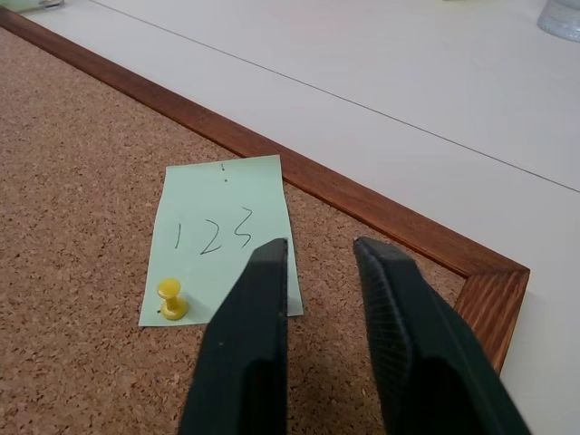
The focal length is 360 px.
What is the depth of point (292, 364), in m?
0.10
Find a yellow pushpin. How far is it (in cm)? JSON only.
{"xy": [170, 297], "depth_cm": 10.1}
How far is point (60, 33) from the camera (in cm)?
28.0
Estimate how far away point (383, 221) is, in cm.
14.0
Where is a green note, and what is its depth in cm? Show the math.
Location: (222, 237)
Endpoints: (150, 247), (292, 235)
Span in pixels = sqrt((292 - 150)**2 + (247 - 235)**2) = 143 px
Real span ~ 5.1 cm
Depth = focal length * real span / span in pixels = 360 * 5.1 / 143 = 12.8 cm
